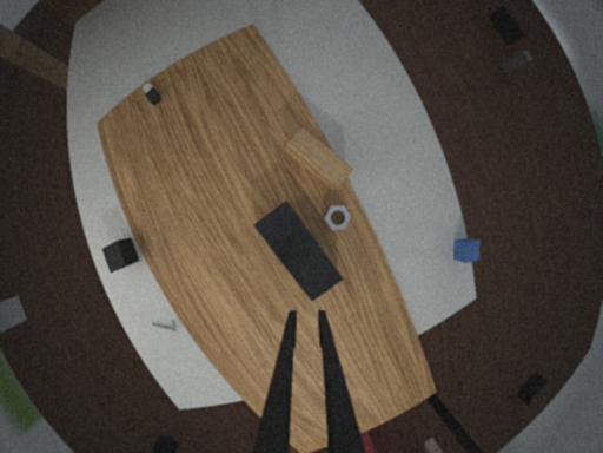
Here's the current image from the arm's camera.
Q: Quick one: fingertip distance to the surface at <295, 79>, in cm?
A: 26.5
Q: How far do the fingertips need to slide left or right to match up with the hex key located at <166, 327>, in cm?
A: left 18.5
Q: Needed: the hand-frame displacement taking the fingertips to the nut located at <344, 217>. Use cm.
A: right 4.2, up 1.8 and forward 14.6
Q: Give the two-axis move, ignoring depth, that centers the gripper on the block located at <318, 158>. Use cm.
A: right 1.2 and up 8.1
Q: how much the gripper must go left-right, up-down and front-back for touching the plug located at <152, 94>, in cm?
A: left 19.6, up 17.8 and forward 16.1
